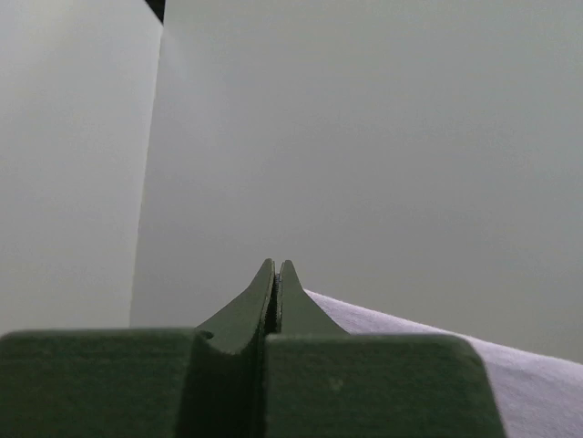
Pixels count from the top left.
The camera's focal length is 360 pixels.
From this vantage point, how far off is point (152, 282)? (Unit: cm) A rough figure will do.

The depth is 76 centimeters.

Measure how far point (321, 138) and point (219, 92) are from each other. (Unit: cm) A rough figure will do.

Around 23 centimeters.

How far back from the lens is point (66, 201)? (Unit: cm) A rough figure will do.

It's 50 centimeters away.

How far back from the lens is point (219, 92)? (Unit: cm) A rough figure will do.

73 centimeters or so.

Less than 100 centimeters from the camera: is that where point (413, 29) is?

Yes

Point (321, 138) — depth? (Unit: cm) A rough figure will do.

I'd estimate 74 centimeters.

